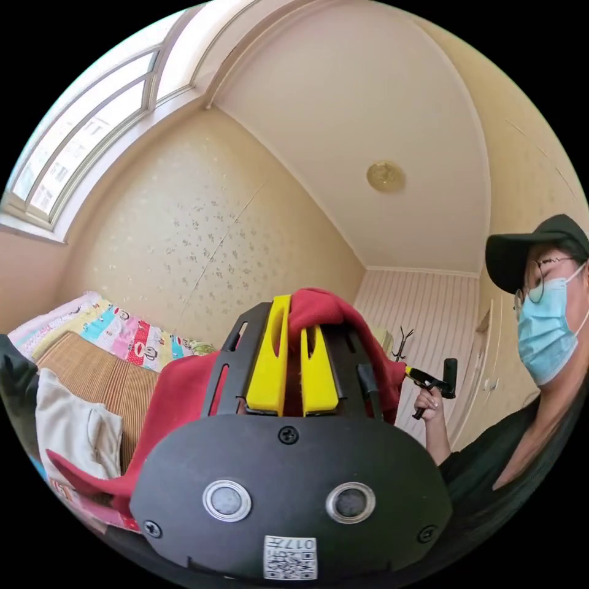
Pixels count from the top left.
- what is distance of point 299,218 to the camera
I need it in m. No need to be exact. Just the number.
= 2.27
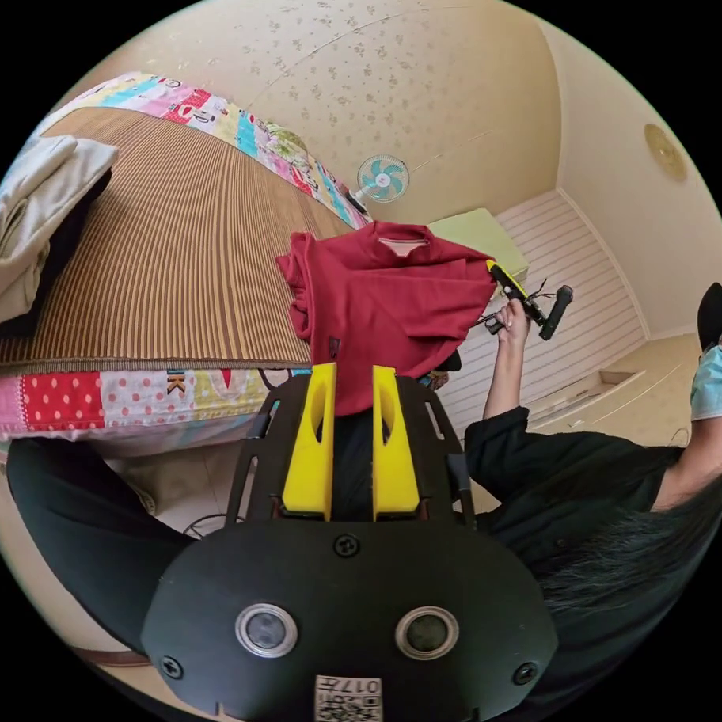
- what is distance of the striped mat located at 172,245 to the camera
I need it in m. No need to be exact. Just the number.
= 0.24
